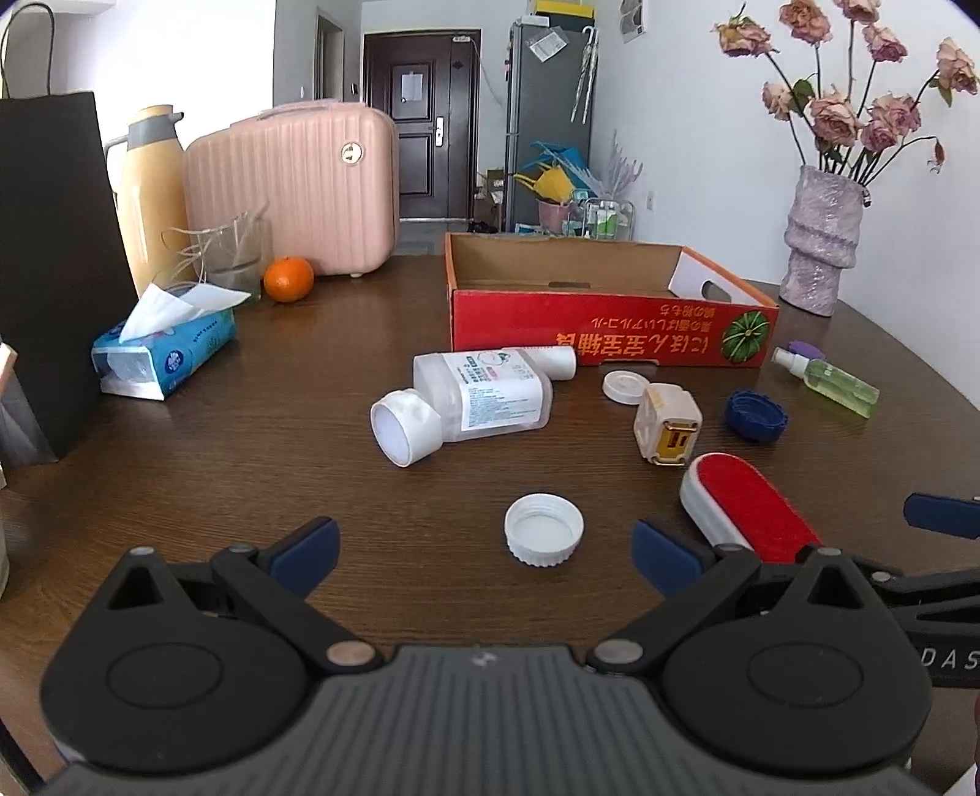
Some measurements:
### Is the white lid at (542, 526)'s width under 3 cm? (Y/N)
N.

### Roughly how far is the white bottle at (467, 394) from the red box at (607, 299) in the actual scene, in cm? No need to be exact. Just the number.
16

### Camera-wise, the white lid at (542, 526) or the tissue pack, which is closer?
white lid

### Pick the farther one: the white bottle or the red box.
red box

